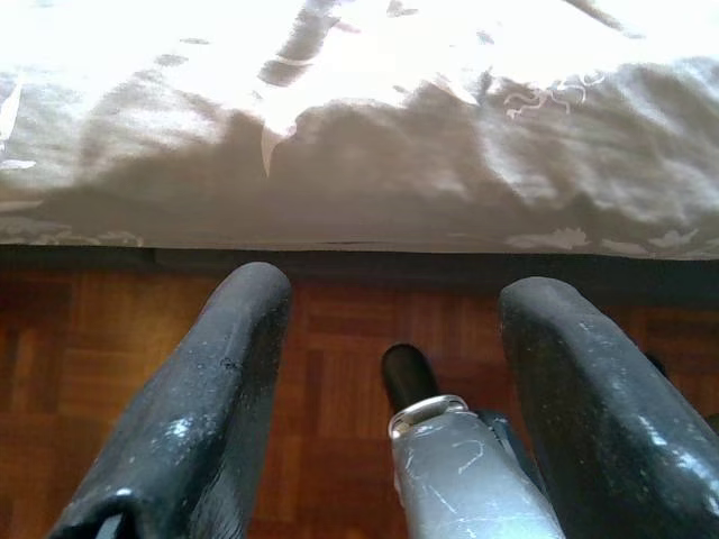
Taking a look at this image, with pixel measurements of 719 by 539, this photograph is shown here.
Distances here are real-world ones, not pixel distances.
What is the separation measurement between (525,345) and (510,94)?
177 millimetres

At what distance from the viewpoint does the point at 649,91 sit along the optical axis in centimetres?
22.6

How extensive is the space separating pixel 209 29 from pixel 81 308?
2.051 ft

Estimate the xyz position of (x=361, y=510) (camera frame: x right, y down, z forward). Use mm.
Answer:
(-2, 367, 683)

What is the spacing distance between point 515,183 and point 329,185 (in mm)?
105

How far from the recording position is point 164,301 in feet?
2.292

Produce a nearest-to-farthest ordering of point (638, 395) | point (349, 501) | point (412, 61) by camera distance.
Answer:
point (638, 395)
point (412, 61)
point (349, 501)

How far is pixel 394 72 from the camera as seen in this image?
22.5 cm

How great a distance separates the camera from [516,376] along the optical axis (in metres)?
0.097

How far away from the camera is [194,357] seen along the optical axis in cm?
6.3

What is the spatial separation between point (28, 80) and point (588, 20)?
29.7 cm

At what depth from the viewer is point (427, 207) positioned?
0.269m

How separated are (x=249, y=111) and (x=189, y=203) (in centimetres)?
7.8

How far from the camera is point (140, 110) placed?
0.236 m

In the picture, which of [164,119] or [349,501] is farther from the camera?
[349,501]

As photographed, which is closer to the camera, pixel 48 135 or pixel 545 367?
pixel 545 367

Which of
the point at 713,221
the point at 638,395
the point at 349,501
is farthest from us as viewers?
the point at 349,501

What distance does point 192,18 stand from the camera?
23.4 centimetres

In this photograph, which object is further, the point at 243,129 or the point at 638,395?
the point at 243,129

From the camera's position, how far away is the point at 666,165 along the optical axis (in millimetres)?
244

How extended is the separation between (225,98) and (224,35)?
33 mm

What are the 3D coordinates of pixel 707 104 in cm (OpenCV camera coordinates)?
(17.6, -8.5, 22.7)

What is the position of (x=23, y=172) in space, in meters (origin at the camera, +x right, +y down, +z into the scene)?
(-0.196, -0.057, 0.257)
